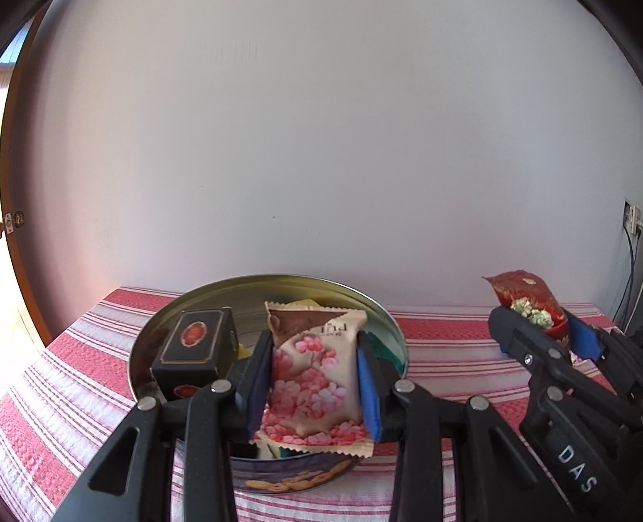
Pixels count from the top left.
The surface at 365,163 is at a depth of 37cm.
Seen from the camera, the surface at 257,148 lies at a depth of 37cm.
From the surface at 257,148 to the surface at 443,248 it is 35cm.
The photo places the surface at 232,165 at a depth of 38cm.
